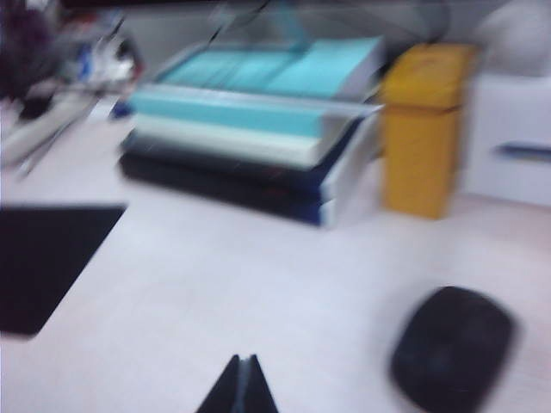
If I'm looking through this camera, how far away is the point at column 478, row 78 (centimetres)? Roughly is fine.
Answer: 31 centimetres
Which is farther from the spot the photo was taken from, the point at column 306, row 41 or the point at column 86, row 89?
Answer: the point at column 86, row 89
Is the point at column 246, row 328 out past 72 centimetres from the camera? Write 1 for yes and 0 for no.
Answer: 0
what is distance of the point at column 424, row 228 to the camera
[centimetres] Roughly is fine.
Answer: 36 centimetres
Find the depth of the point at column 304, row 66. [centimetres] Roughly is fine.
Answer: 45 centimetres
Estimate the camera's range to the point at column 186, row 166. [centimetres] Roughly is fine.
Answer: 45 centimetres
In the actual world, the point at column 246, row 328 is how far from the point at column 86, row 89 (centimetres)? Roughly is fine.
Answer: 65 centimetres
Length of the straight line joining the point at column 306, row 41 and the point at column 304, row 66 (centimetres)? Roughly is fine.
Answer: 4 centimetres
